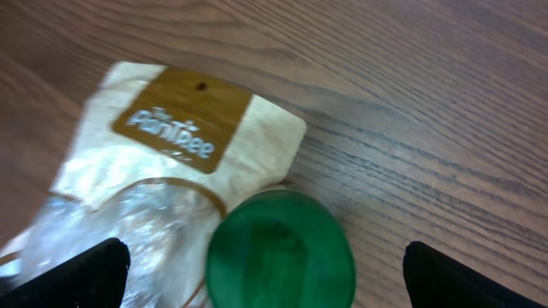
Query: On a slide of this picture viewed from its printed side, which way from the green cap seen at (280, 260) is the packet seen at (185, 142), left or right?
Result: Left.
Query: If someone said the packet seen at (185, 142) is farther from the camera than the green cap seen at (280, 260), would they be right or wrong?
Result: Right.
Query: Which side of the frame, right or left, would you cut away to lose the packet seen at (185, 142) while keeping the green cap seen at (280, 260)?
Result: Left.
